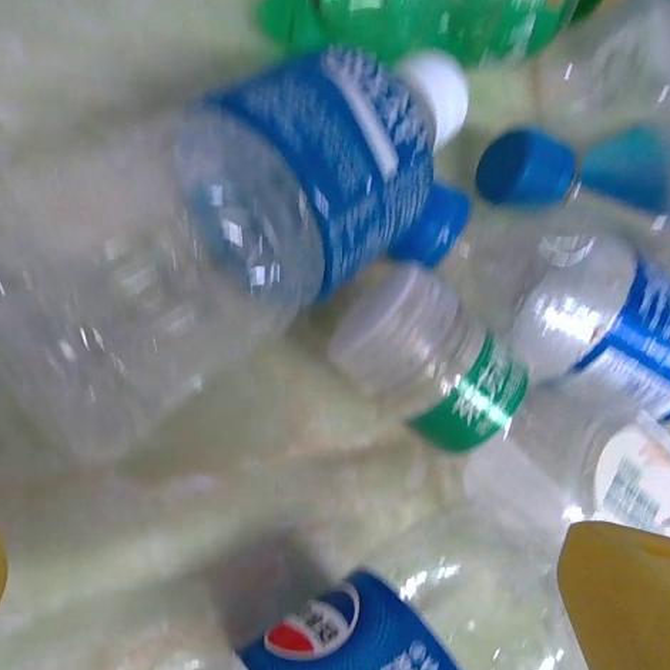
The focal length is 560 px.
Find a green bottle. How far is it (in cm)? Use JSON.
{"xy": [483, 32], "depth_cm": 19.2}
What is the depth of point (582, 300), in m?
0.18
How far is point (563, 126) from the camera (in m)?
0.25
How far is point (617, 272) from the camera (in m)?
0.18
